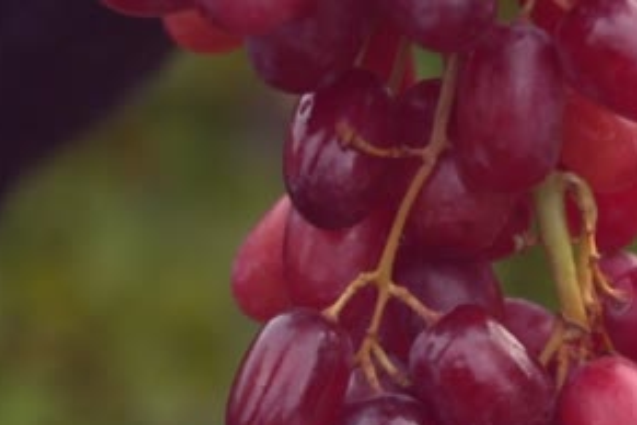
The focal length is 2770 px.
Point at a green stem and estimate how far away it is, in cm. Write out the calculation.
Position in the image: (559, 248)
Endpoints: (546, 178), (574, 323)
Apparent size = √((574 - 546)² + (323 - 178)²) = 148 px
Actual size ≈ 2.1 cm
Depth = focal length × actual size / apparent size = 2770 × 2.1 / 148 = 39.3 cm
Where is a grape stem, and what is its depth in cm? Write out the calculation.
Position in the image: (395, 244)
Endpoints: (368, 380), (456, 60)
Apparent size = √((456 - 368)² + (380 - 60)²) = 332 px
Actual size ≈ 4.7 cm
Depth = focal length × actual size / apparent size = 2770 × 4.7 / 332 = 39.2 cm
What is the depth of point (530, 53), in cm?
37.9
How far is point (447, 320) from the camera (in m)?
0.390
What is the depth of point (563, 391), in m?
0.394
